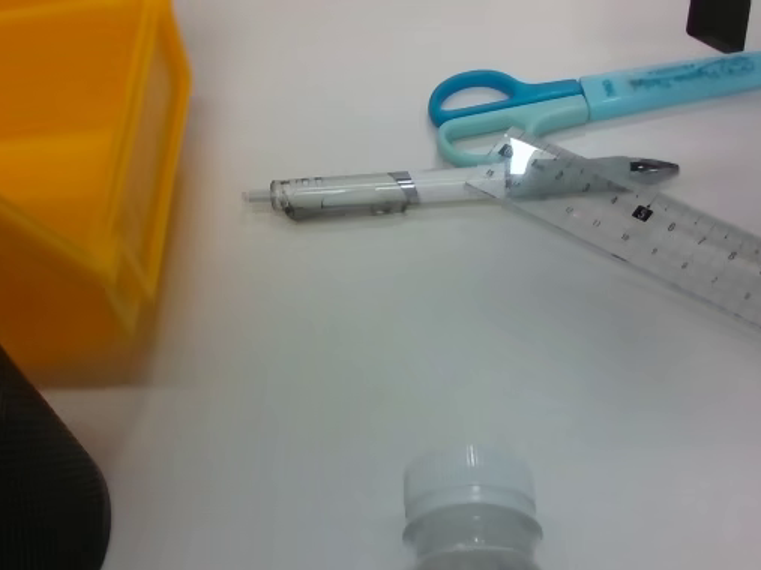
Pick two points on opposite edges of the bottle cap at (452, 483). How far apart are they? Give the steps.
True size: about 3.6 cm
Opposite edges: (406, 486), (531, 480)
Size in pixels = sqrt((531 - 406)^2 + (486 - 480)^2) = 125 px
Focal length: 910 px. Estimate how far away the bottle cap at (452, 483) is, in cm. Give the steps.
Depth = focal length * true size / size in pixels = 910 * 3.6 / 125 = 26.2 cm
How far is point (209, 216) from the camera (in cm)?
34.7
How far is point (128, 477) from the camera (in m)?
0.291
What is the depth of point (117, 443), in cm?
29.9
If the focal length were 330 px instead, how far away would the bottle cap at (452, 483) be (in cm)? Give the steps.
Depth = focal length * true size / size in pixels = 330 * 3.6 / 125 = 9.5 cm
